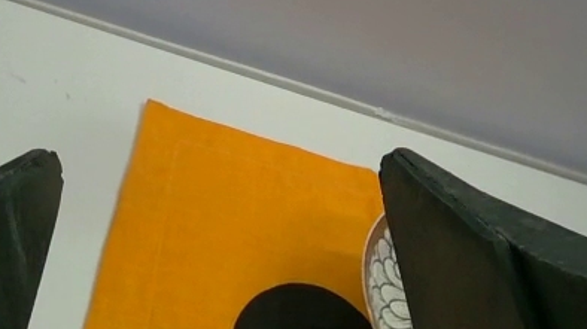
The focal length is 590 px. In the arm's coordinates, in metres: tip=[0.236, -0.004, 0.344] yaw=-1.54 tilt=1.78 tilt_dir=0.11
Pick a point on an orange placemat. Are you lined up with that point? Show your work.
Orange placemat: pixel (231, 215)
Where the gripper would land if lowered vertically: below the image
Error right in the image ≈ 0.116 m
Error up in the image ≈ 0.280 m
Image right, in the arm's axes = (cos(yaw), sin(yaw)) = (cos(-1.54), sin(-1.54)) = (0.031, -1.000)
Image up, in the arm's axes = (-sin(yaw), cos(yaw)) = (1.000, 0.031)
Move = error right · image right + error up · image up = 0.116 · (0.031, -1.000) + 0.280 · (1.000, 0.031) = (0.284, -0.107) m
Target = tip + move = (0.236, -0.004) + (0.284, -0.107) = (0.520, -0.111) m
Length of the move = √(0.284² + (-0.107)²) = 0.303 m
Lined up (within 0.02 m)? 0.303 ≥ 0.02, so no
